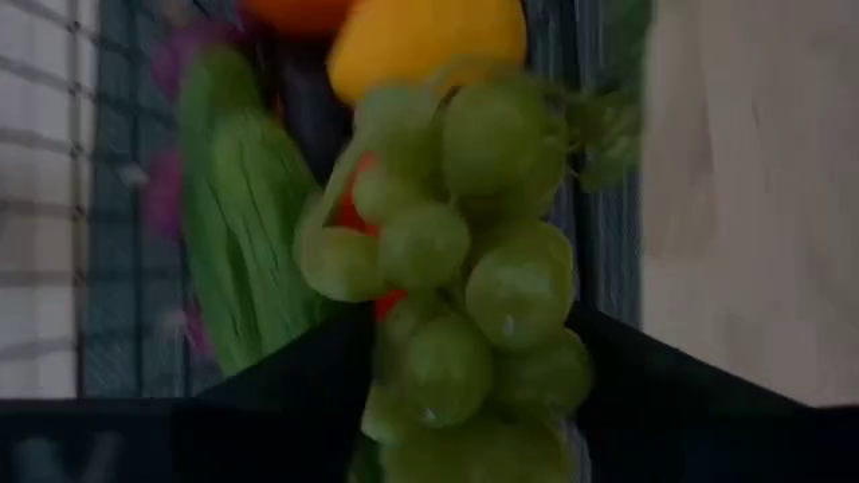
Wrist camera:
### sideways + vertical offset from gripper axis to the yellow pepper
Move 19 mm left and 71 mm up to align with the yellow pepper.

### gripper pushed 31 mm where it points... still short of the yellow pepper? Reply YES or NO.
YES

